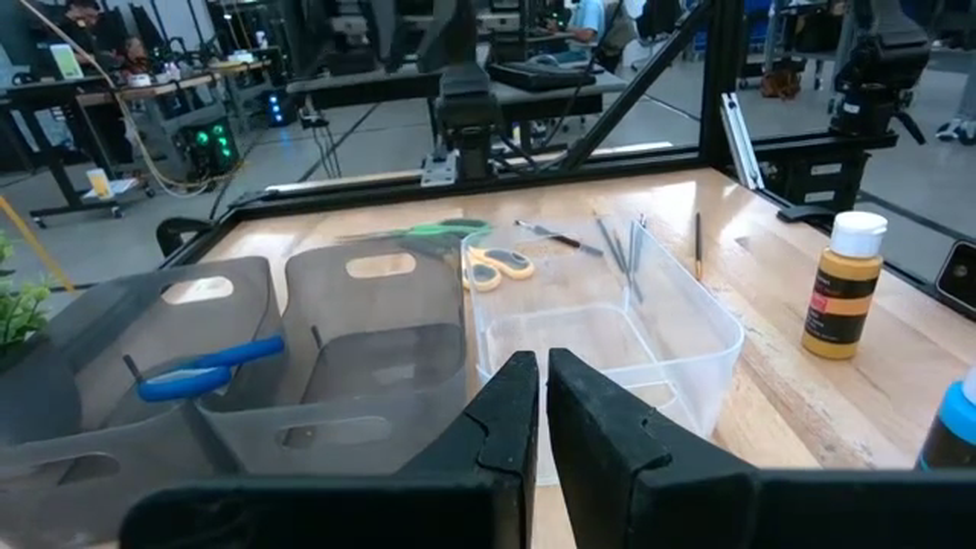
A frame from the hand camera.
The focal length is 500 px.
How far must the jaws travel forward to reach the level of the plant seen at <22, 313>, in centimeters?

Looks like 17.8 centimeters.

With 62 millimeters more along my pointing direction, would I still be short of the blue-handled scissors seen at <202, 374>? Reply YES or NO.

YES.

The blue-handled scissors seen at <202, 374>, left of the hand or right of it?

Left, that's it.

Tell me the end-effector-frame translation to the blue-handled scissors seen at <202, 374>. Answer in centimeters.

It's 15.8 centimeters left, 7.5 centimeters down and 12.1 centimeters forward.

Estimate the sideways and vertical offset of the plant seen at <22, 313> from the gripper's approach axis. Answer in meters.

To line the gripper up with the plant seen at <22, 313> in its own frame, it should move 0.300 meters left and 0.067 meters down.

